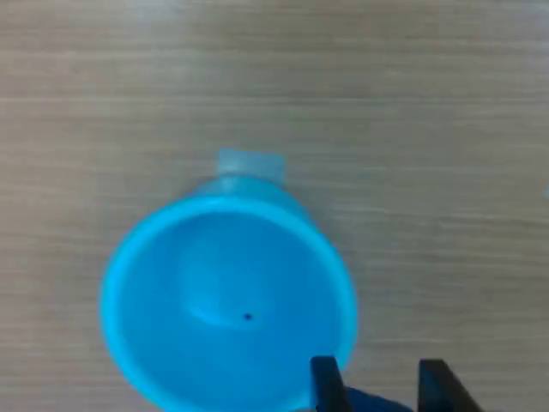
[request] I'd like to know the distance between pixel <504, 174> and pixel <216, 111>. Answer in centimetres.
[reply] Somewhere around 14.6 centimetres.
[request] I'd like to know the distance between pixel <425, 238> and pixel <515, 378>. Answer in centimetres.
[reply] Somewhere around 10.0 centimetres.
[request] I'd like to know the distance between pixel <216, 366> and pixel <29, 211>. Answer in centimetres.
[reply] Somewhere around 12.5 centimetres.
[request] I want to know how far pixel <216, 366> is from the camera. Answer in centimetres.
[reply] It's 24.5 centimetres away.
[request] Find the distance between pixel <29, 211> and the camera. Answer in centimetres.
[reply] Depth: 27.1 centimetres.
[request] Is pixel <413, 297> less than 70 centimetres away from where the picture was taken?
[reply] Yes
